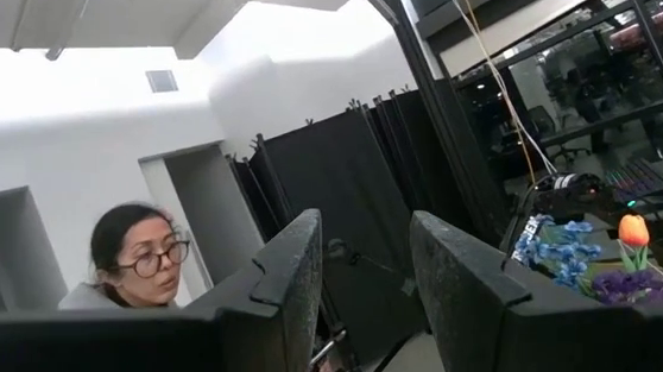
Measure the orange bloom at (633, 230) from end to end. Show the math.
Actual span ≈ 5.3 cm
Endpoints: (633, 215), (633, 246)
Apparent span = 246 - 215 = 31 px
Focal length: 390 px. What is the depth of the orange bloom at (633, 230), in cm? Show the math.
Distance from the camera = focal length * actual span / apparent span = 390 * 5.3 / 31 = 66.7 cm
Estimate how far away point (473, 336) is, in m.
0.07
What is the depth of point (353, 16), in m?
3.72
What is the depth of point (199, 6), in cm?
340.3
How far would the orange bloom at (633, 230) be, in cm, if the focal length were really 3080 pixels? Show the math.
Distance from the camera = focal length * actual span / apparent span = 3080 * 5.3 / 31 = 526.6 cm
